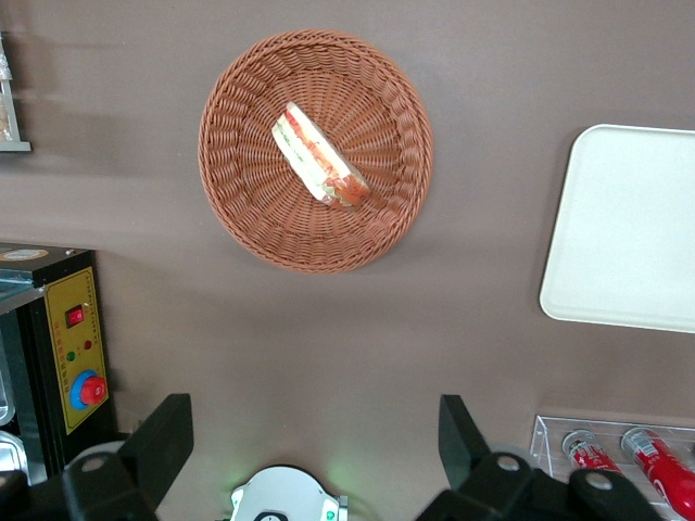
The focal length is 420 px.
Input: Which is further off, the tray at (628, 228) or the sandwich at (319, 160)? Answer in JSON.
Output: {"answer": "tray"}
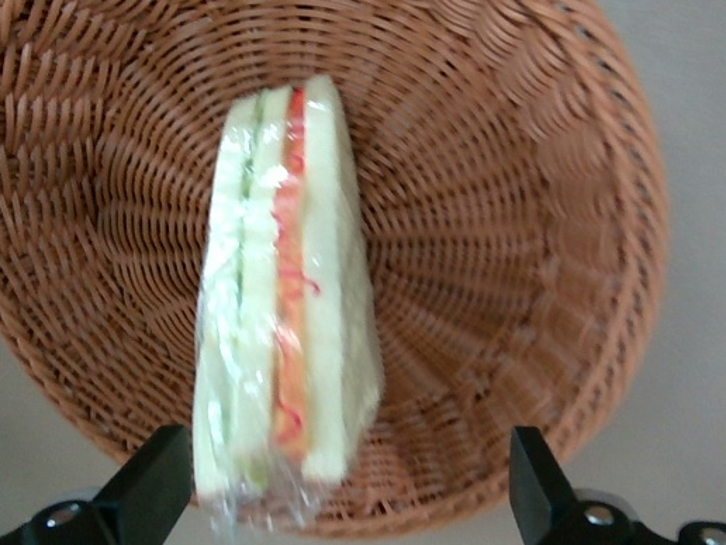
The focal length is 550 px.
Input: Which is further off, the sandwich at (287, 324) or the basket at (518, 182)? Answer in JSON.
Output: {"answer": "basket"}
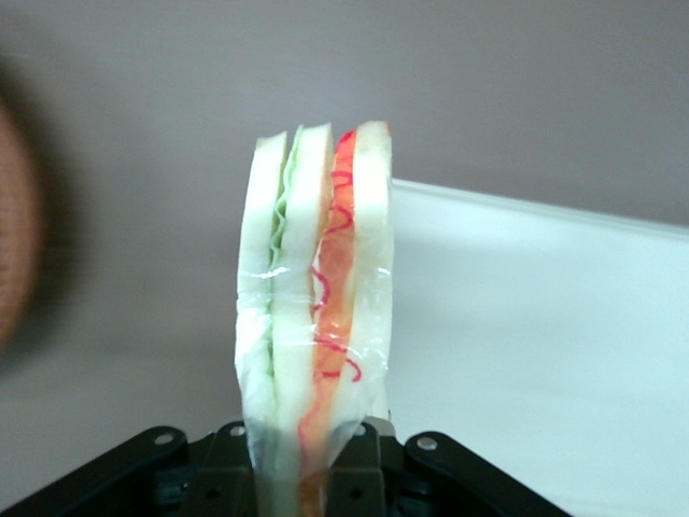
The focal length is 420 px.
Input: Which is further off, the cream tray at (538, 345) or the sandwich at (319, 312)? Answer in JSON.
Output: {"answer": "cream tray"}
